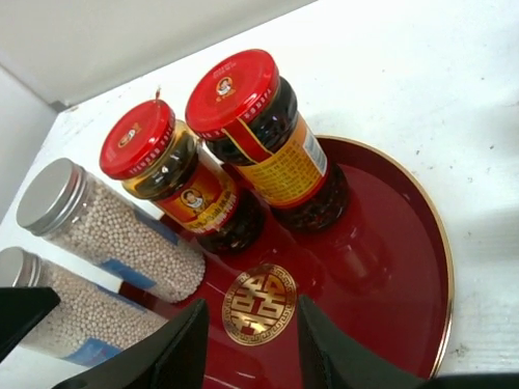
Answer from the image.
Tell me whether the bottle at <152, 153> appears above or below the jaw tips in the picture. The bottle at <152, 153> appears above the jaw tips in the picture.
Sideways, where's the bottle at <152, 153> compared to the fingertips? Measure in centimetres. 6.8 centimetres to the left or so.
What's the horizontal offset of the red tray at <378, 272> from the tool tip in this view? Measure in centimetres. 8.6 centimetres to the right to line up with the red tray at <378, 272>.
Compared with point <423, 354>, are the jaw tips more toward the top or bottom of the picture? The jaw tips are closer to the top edge than point <423, 354>.
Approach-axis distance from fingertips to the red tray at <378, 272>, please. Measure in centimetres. Close to 9.5 centimetres.
